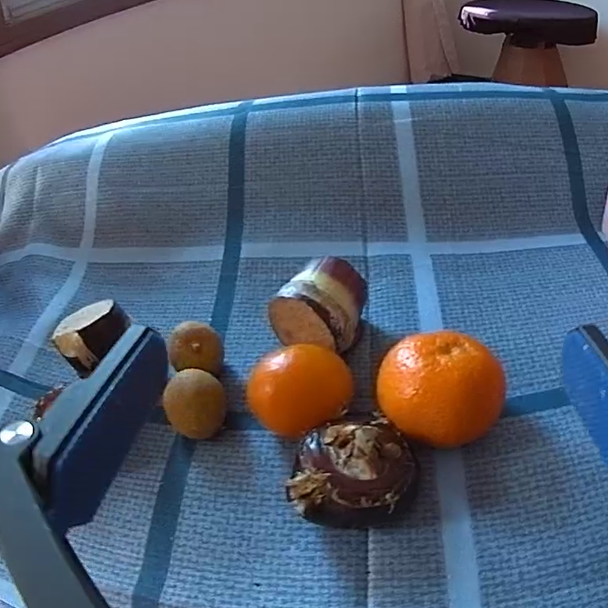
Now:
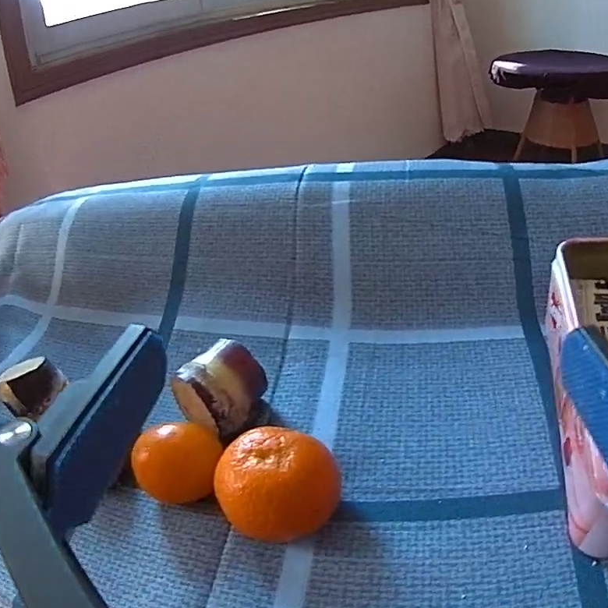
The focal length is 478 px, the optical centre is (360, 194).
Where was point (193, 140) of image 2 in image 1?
[169, 89]
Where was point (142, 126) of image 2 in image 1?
[118, 77]
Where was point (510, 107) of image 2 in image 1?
[478, 53]
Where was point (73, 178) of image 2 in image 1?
[50, 133]
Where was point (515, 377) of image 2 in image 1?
[590, 276]
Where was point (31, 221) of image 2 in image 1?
[50, 162]
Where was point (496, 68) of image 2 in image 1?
[467, 14]
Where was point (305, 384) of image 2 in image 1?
[399, 297]
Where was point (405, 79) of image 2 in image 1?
[373, 25]
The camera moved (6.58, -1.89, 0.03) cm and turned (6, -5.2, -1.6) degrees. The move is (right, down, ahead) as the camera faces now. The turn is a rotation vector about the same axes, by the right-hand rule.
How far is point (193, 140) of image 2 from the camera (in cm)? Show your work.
In image 1: (169, 89)
Lens distortion: too large to triangulate
Depth by eye ~ 128.5 cm
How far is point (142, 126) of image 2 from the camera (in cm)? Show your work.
In image 1: (118, 77)
Lens distortion: too large to triangulate
Depth by eye ~ 114.1 cm
